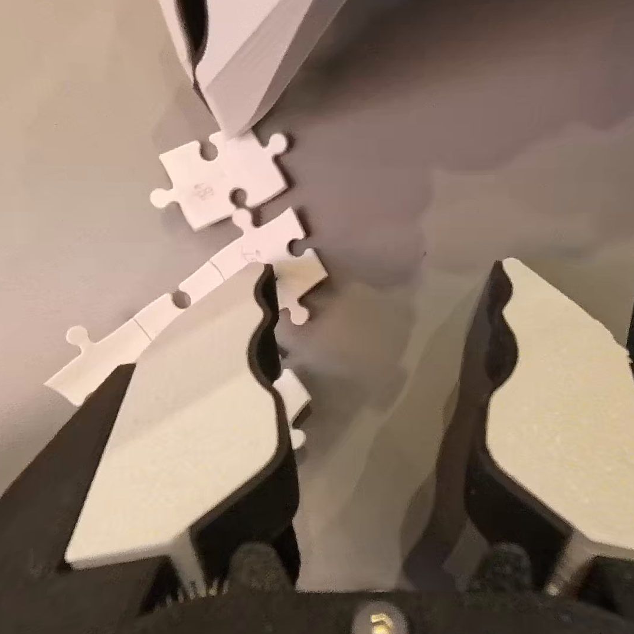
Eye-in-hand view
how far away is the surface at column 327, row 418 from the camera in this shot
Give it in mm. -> Depth: 154 millimeters.
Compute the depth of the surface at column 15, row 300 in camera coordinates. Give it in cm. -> Estimated at 16.7 centimeters.
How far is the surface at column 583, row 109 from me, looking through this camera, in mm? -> The camera is 128 millimeters from the surface at column 583, row 109.
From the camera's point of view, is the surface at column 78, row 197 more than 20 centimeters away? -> no
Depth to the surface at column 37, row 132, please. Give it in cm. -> That's 15.8 centimeters.
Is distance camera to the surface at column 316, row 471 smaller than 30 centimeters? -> yes
